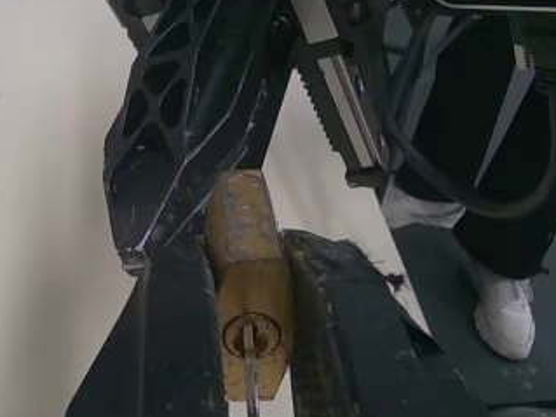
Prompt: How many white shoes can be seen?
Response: Two white shoes can be seen.

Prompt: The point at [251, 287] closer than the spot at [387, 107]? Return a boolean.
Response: true

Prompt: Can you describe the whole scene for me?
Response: A dark gripper holds a yellowish-brown block with a round fitting and a thin metal piece sticking out of it. Behind it is a plain white surface. On the right, a person in dark trousers and white shoes is on a dark floor, with a black cable nearby.

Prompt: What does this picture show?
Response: It shows a black gripper grasping a worn yellowish-brown block over a white surface, with someone's legs off to the side.

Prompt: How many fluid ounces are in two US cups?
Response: Two US cups hold 16 US fluid ounces.

